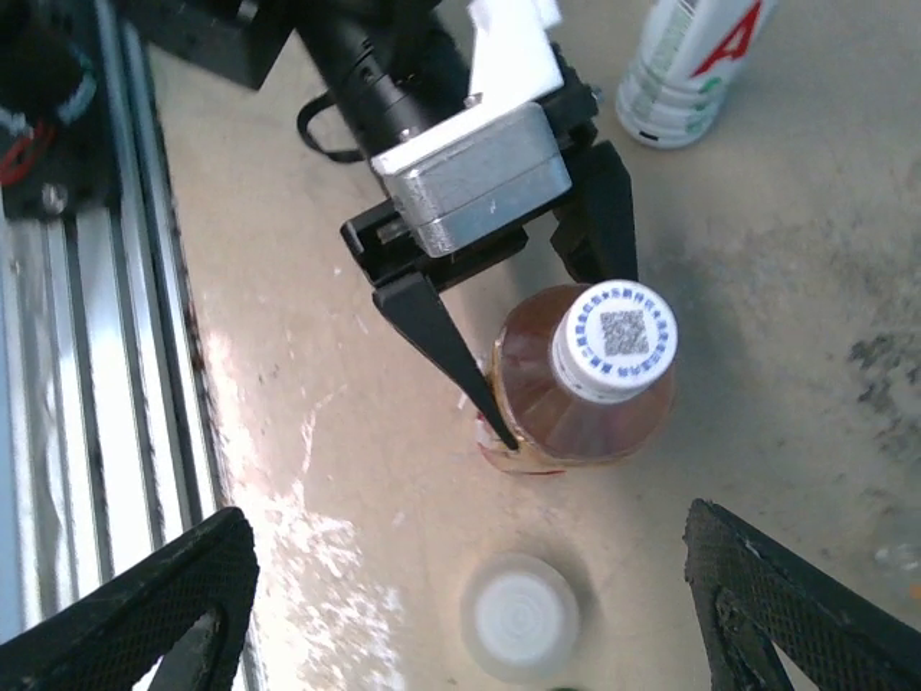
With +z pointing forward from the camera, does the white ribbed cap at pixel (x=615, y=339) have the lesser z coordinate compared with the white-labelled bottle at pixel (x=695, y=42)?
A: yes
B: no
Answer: A
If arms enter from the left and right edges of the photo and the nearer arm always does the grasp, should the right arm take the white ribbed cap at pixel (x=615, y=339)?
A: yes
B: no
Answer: A
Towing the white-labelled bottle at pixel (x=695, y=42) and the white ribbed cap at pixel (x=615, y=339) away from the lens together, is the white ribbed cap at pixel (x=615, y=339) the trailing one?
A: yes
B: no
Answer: A
